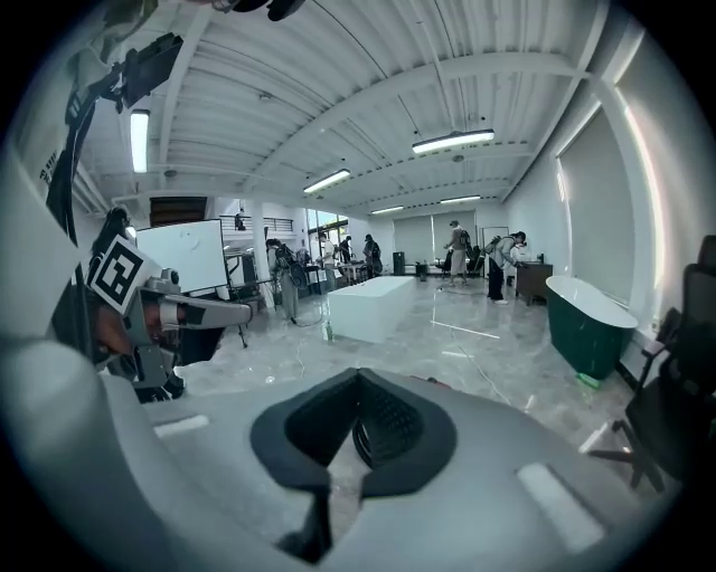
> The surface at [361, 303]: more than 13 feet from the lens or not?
no
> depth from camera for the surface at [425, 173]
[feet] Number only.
12
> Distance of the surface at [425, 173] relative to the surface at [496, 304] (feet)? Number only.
11
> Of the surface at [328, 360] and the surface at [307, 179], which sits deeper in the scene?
surface at [307, 179]
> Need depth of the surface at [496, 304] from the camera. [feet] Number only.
9
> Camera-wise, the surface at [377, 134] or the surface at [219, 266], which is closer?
surface at [219, 266]
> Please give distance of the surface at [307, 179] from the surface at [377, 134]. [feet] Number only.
6
